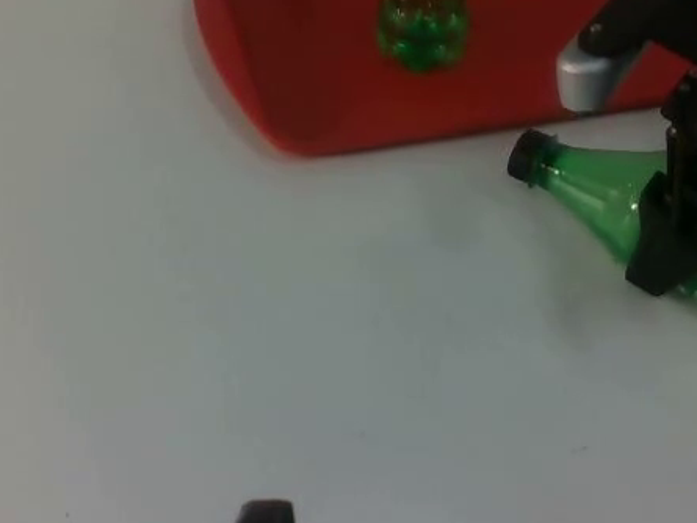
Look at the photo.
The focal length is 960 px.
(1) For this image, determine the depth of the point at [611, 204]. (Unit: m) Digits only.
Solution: 0.514
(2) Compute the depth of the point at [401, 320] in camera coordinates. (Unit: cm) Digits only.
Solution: 50.8
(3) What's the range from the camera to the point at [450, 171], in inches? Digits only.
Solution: 23.1
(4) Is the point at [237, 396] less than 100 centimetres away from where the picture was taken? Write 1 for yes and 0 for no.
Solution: 1
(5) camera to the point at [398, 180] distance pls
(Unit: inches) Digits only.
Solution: 22.8
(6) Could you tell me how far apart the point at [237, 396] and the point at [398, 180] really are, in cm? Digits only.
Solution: 18.0
